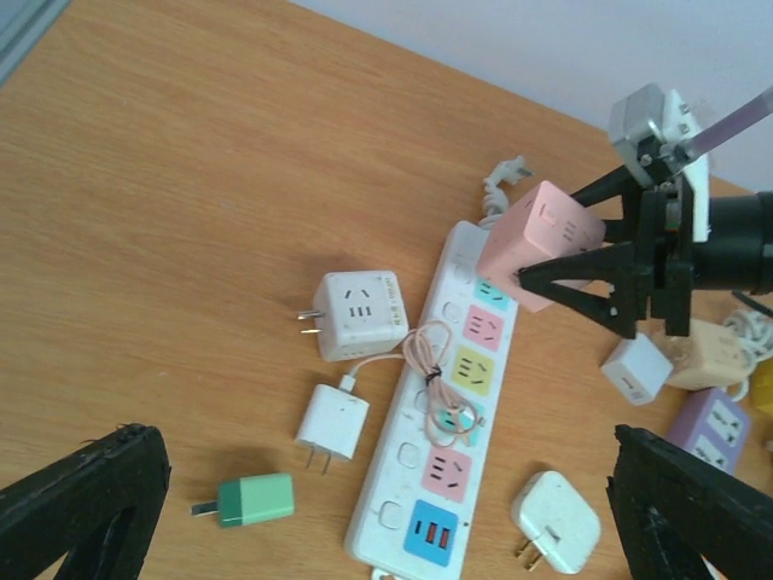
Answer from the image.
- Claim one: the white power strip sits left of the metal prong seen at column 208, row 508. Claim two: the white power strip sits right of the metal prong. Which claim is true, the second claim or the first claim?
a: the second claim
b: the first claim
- a: the second claim
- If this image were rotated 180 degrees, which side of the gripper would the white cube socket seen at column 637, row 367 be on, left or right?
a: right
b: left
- b: left
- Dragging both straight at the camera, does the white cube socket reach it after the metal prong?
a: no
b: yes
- b: yes
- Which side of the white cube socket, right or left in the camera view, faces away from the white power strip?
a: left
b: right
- b: right
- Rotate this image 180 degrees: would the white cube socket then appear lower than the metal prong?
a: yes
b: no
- a: yes
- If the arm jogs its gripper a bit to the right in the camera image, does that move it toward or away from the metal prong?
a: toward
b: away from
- b: away from
